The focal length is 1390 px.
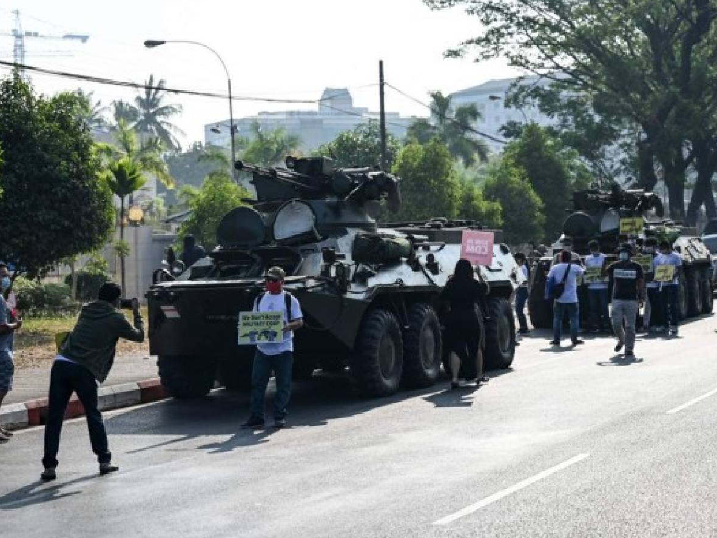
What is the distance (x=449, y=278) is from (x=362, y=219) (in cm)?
155

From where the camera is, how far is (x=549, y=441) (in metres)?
12.2

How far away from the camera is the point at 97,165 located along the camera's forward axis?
28.5m

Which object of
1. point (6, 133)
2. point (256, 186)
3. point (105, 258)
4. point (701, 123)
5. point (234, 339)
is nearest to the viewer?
point (234, 339)

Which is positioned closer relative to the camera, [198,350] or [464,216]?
[198,350]

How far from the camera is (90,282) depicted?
36.7 metres

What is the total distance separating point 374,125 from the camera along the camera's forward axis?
74.6 meters

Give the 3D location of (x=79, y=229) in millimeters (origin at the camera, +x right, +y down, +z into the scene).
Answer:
(-5524, -781, 27491)

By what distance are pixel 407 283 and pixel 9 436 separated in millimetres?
5516

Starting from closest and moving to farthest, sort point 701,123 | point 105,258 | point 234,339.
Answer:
point 234,339 < point 105,258 < point 701,123

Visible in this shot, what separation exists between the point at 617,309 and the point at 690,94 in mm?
31423

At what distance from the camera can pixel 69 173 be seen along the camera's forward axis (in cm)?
2754

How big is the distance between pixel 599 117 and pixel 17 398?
151ft

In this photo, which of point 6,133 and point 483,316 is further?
point 6,133

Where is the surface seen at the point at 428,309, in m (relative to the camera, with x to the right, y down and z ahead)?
(0.90, 0.52, 17.78)

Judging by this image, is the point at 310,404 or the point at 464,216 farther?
the point at 464,216

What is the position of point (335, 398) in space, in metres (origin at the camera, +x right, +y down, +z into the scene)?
(-0.28, 1.59, 16.95)

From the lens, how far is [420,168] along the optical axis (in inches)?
1726

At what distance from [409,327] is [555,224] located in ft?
115

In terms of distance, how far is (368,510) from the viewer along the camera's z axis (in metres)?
9.28

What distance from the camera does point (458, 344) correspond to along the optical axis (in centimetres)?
1720

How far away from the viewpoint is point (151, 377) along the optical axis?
18.5 metres

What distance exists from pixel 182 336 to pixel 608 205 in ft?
48.6
